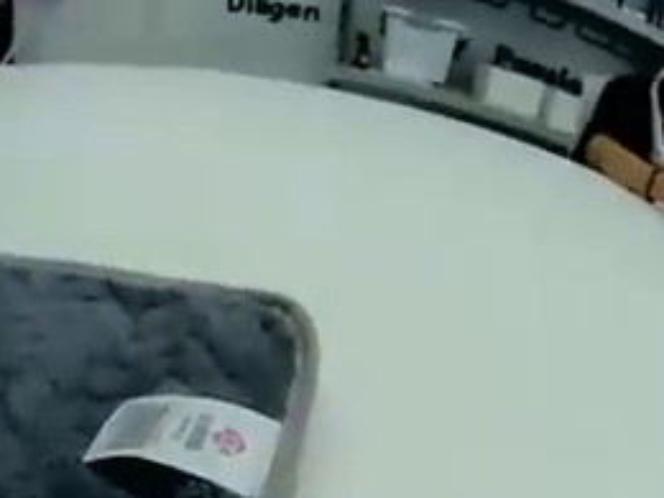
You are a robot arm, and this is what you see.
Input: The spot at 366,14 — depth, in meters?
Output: 2.45 m.
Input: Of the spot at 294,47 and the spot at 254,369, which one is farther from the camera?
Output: The spot at 294,47.
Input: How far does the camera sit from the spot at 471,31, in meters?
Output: 2.42 m.
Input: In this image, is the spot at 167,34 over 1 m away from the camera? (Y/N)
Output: Y.
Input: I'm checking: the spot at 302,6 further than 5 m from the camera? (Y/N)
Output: N.
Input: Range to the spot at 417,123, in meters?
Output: 0.81 m.
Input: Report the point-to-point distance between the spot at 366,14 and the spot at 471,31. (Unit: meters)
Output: 0.49 m.
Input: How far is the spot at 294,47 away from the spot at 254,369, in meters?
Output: 2.59 m.
